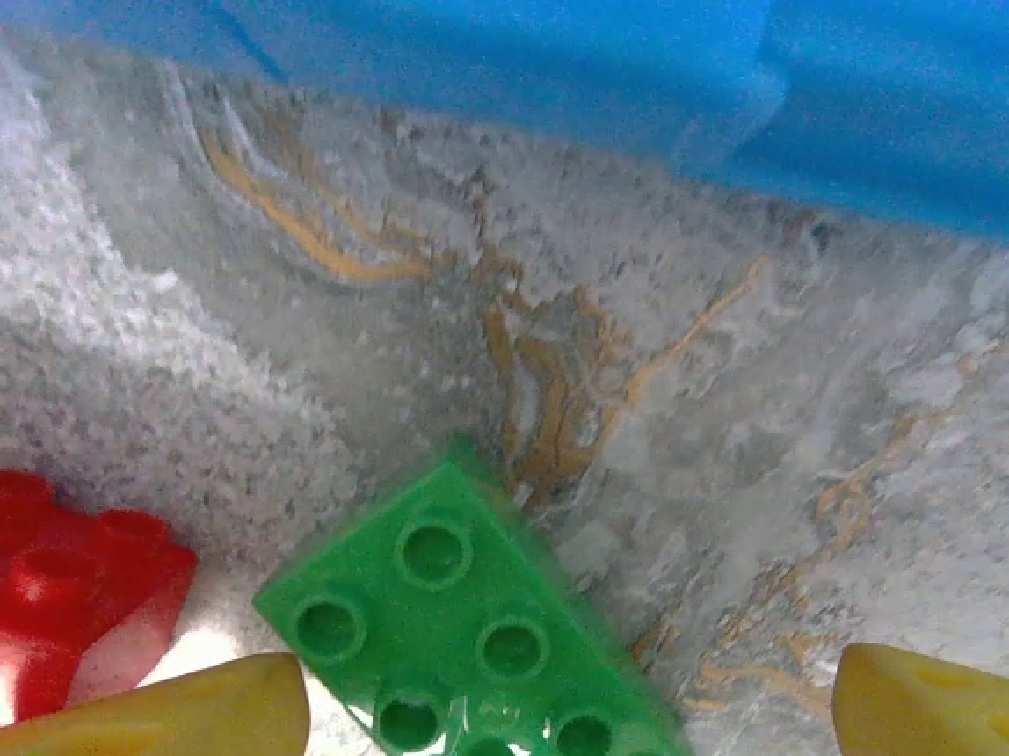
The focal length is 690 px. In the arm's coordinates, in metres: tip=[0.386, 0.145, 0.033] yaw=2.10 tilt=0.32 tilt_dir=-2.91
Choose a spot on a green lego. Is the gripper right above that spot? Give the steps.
Green lego: at (435, 616)
Where the gripper would land: (572, 682)
Offset right in the picture ≈ -0.018 m
Offset up in the picture ≈ 0.013 m
Picture right, in the arm's axes = (cos(yaw), sin(yaw)) = (cos(2.10), sin(2.10)) = (-0.505, 0.863)
Picture up, in the arm's axes = (-sin(yaw), cos(yaw)) = (-0.863, -0.505)
Move = offset right * picture right + offset up * picture up = -0.018 * (-0.505, 0.863) + 0.013 * (-0.863, -0.505) = (-0.002, -0.022) m
Goal = tip + move = (0.386, 0.145) + (-0.002, -0.022) = (0.384, 0.123) m
Distance to move = sqrt((-0.002)^2 + (-0.022)^2) = 0.022 m
Lined up (within 0.02 m)? 0.022 >= 0.02, so no
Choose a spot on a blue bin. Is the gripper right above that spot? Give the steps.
Blue bin: at (971, 115)
Where the gripper would land: (572, 682)
Offset right in the picture ≈ 0.027 m
Offset up in the picture ≈ 0.064 m
Picture right, in the arm's axes = (cos(yaw), sin(yaw)) = (cos(2.10), sin(2.10)) = (-0.505, 0.863)
Picture up, in the arm's axes = (-sin(yaw), cos(yaw)) = (-0.863, -0.505)
Move = offset right * picture right + offset up * picture up = 0.027 * (-0.505, 0.863) + 0.064 * (-0.863, -0.505) = (-0.069, -0.009) m
Goal = tip + move = (0.386, 0.145) + (-0.069, -0.009) = (0.317, 0.136) m
Distance to move = sqrt((-0.069)^2 + (-0.009)^2) = 0.070 m
Lined up (within 0.02 m)? 0.070 >= 0.02, so no
